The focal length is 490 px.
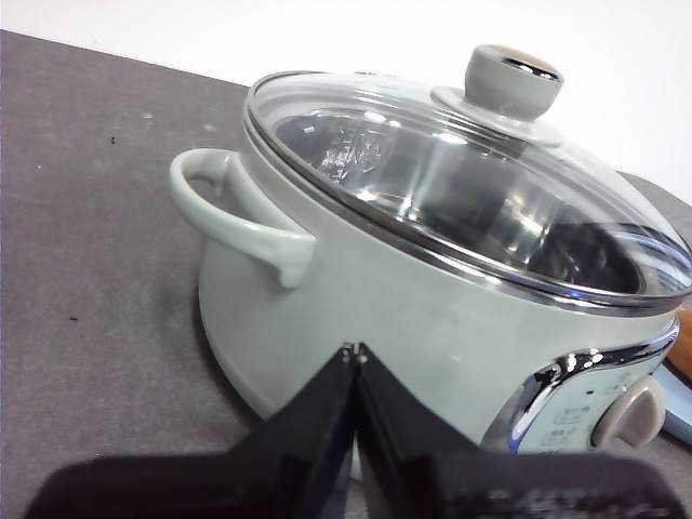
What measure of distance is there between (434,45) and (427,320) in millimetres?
660

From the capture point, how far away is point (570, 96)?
827 millimetres

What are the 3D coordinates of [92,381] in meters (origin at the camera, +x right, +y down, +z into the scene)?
(-0.129, 0.060, 0.243)

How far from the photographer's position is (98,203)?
1.180 ft

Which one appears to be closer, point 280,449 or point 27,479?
point 280,449

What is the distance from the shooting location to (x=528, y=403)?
0.640ft

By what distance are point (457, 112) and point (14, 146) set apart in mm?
343

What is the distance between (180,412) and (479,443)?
144mm

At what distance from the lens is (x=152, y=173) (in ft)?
1.37

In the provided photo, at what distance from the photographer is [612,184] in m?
0.30

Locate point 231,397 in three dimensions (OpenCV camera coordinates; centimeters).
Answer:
(-6.5, 7.3, 26.1)

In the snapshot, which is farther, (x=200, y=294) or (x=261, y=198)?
(x=200, y=294)

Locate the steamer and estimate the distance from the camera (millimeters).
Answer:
(412, 324), 184 millimeters

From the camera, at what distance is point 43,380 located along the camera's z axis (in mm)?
235

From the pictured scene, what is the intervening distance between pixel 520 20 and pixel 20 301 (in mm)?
749

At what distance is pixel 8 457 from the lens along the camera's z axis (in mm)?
202

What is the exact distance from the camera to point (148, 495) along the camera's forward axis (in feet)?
0.17

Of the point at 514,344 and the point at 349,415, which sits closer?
the point at 349,415
